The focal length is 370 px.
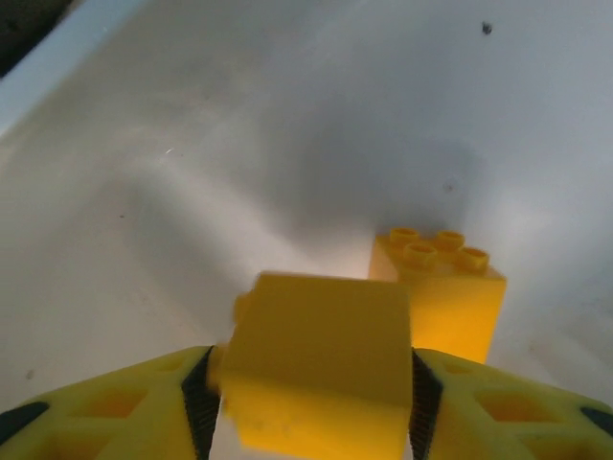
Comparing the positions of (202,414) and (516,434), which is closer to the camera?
(516,434)

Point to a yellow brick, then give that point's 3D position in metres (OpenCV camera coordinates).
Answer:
(321, 355), at (0.003, 0.027, 0.081)

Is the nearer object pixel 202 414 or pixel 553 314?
pixel 202 414

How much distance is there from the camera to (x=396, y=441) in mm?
74

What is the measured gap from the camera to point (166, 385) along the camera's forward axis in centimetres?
6.8

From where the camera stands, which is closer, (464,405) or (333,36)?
(464,405)

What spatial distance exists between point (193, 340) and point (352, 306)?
3.14 inches

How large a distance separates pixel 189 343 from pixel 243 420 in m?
0.070

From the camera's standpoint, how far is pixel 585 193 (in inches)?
5.11

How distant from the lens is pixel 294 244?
0.133 meters

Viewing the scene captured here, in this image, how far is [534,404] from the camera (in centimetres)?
6.4

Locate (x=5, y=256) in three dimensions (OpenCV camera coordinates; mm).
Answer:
(-65, 6, 80)

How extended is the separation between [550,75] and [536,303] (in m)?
0.082

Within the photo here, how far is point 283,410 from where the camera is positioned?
78mm

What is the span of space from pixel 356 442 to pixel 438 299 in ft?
0.155

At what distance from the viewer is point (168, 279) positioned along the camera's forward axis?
0.137 m

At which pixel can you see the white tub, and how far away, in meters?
(192,144), 0.121 meters

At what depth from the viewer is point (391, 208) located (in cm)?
13.0

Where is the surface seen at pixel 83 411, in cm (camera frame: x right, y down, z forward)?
(-3.7, 3.0, 6.2)
